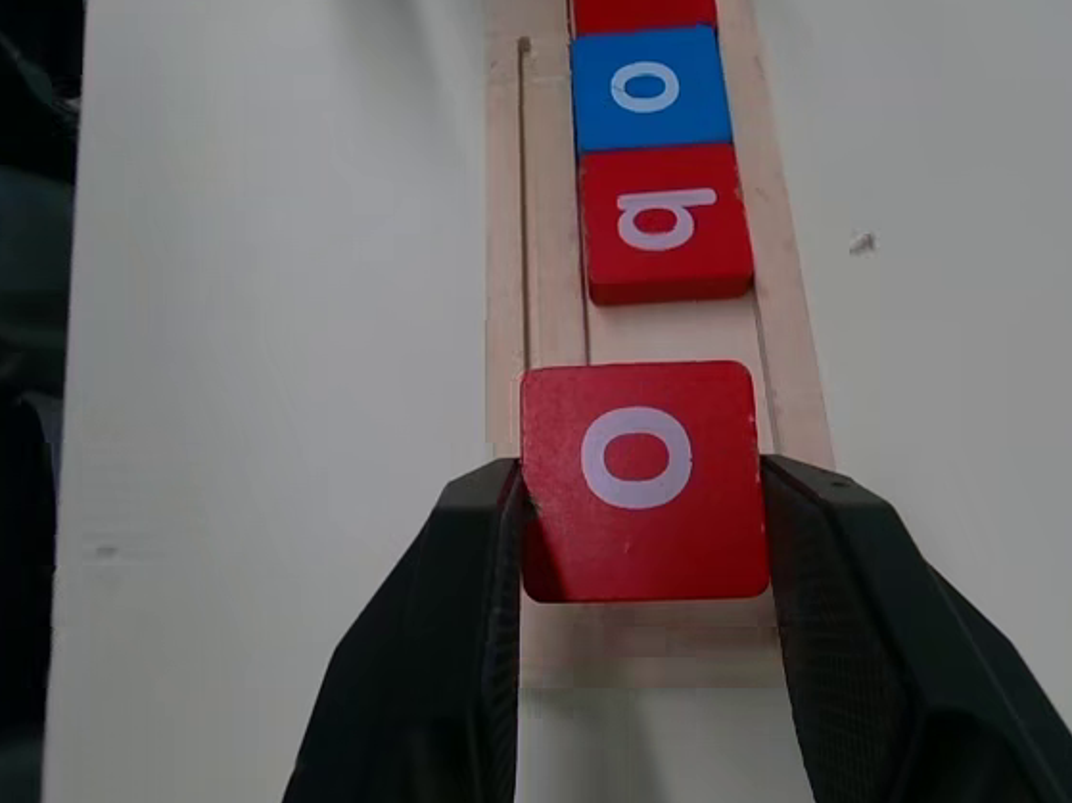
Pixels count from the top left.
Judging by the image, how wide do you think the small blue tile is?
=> 1.2 in
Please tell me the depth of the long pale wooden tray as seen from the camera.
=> 5.1 in
